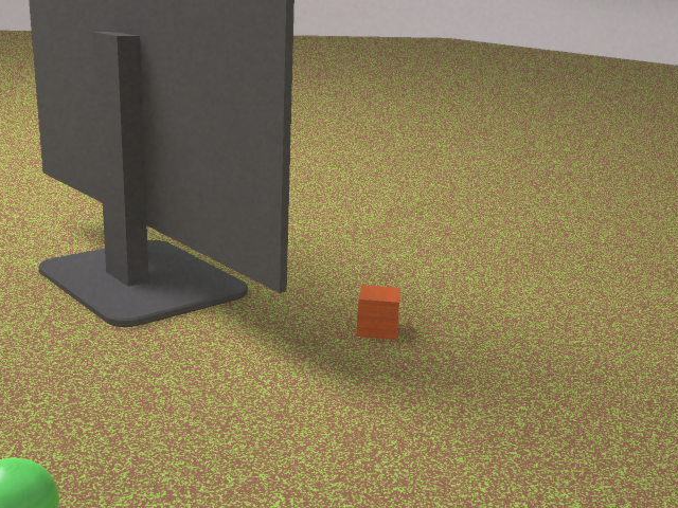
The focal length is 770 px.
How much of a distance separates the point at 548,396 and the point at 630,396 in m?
0.078

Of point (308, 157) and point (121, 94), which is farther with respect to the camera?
point (308, 157)

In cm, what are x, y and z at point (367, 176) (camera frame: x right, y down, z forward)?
(5.4, -15.0, 147.3)

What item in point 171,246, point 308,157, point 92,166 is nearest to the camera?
point 92,166

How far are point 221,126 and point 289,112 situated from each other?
96 mm

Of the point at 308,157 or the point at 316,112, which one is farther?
the point at 316,112

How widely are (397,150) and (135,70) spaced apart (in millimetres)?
993

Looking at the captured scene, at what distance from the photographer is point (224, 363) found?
71.9cm

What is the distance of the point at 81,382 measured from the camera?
2.210 ft

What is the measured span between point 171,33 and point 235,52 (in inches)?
4.35

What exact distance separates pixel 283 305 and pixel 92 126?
0.316 meters

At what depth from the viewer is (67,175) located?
1.001 m

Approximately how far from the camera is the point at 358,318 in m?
0.781

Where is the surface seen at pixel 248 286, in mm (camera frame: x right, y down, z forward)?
(-107, 38, 905)

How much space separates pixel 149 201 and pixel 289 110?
0.885ft

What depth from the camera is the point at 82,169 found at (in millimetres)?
963

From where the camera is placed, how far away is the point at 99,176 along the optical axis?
929 mm

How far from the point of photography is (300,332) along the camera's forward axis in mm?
790

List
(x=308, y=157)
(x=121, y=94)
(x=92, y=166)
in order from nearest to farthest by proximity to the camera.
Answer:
(x=121, y=94) < (x=92, y=166) < (x=308, y=157)

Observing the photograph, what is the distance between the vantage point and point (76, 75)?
924mm

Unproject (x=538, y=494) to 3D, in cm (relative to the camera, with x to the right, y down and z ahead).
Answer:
(14.4, 17.4, 54.8)

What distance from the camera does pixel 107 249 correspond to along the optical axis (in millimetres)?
885

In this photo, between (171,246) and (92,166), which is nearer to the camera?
(92,166)
